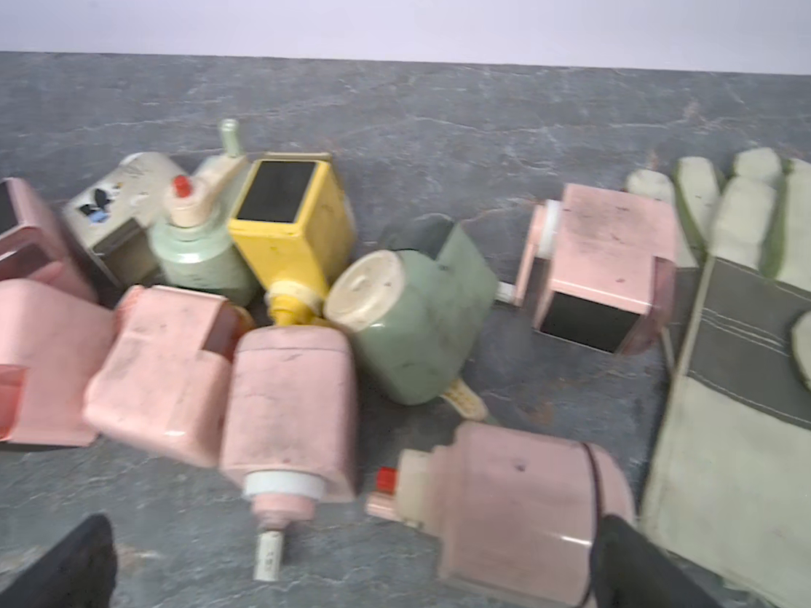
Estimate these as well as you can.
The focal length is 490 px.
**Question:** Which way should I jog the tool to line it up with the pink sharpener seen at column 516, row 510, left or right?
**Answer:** Going by the photo, right.

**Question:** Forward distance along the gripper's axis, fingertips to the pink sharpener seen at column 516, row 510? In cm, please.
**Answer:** 6.1 centimetres from the fingertips.

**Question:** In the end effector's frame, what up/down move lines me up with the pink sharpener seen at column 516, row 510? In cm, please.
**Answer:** Move 6.4 centimetres down.

